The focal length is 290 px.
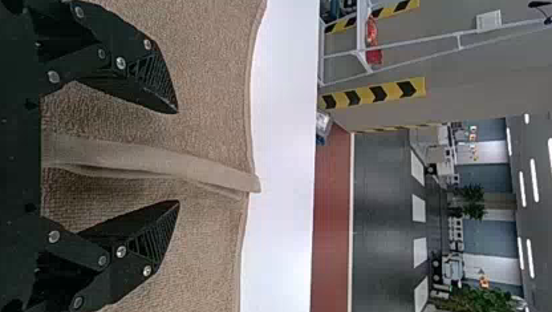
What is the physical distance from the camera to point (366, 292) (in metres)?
3.223

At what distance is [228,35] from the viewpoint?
275 millimetres

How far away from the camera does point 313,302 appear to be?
224.5 centimetres

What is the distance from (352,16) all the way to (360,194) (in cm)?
185.3

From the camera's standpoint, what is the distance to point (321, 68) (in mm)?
2233

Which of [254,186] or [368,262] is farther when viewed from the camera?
[368,262]

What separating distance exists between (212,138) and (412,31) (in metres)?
2.137

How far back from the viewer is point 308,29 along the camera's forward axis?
450 mm

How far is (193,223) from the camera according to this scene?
0.233m

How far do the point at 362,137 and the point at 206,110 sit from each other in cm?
336.6

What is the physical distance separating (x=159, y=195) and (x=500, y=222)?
13888 mm

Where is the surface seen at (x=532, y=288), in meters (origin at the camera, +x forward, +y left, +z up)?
(8.616, -7.856, -4.064)

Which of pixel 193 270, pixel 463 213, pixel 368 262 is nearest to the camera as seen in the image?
pixel 193 270

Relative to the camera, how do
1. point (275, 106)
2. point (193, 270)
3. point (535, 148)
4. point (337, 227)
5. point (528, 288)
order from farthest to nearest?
point (528, 288) → point (535, 148) → point (337, 227) → point (275, 106) → point (193, 270)

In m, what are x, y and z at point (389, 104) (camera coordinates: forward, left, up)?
(2.108, -0.839, 0.382)

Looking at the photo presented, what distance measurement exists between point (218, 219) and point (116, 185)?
9.5cm

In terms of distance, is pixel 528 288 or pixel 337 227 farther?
pixel 528 288

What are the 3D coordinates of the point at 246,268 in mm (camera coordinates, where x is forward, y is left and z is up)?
(294, 30, -115)

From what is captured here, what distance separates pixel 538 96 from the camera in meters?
1.812

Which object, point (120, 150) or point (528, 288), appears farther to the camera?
point (528, 288)

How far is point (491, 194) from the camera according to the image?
11.010 m

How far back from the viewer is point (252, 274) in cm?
30.2

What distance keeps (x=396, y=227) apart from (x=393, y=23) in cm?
343.8
